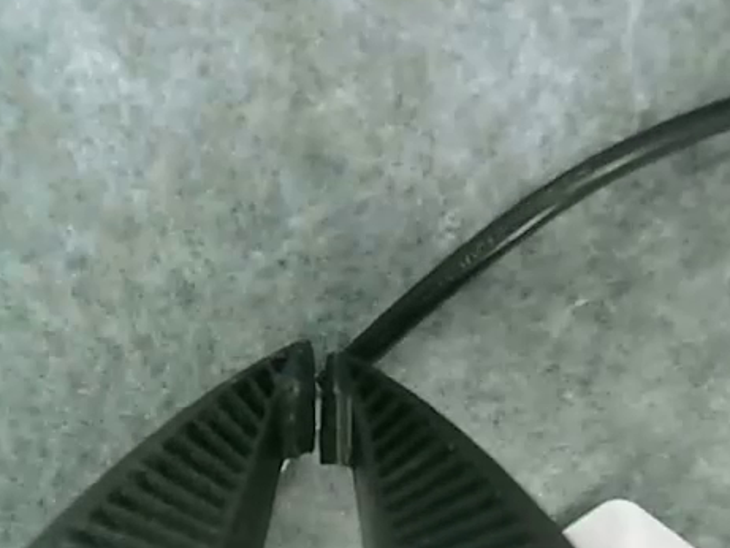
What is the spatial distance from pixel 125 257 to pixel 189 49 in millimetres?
39

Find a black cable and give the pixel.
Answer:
(575,179)

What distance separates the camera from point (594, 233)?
12.6cm

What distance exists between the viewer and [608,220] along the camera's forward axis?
0.411 ft

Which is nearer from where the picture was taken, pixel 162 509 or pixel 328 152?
pixel 162 509

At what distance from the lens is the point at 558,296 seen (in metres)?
0.131

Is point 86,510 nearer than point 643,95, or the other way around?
point 86,510

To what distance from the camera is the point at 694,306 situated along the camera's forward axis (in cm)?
13.1

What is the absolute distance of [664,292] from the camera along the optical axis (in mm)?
130

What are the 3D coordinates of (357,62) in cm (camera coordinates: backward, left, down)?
(-11.7, 0.1, -3.5)

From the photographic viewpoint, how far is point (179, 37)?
11.6cm

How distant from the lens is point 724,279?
0.422 feet

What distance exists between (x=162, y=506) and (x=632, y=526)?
9.0 cm

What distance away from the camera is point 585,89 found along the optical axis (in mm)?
118

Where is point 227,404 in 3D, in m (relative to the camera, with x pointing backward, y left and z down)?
(-0.111, 0.021, 0.020)

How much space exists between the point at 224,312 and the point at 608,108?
76 millimetres

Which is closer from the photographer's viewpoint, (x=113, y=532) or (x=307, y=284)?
(x=113, y=532)
